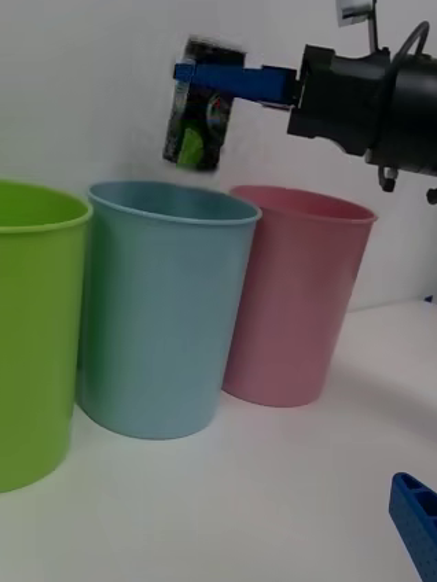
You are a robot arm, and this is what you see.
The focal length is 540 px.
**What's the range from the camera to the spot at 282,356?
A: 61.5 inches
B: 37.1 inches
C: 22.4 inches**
C

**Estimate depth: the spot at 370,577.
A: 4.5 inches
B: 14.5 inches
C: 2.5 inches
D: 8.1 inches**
B

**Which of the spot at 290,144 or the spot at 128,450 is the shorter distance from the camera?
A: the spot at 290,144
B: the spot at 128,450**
B

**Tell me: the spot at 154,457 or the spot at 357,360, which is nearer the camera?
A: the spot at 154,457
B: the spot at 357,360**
A

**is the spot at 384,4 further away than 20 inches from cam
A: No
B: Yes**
B

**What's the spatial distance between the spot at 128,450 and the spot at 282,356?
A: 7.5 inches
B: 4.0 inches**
A

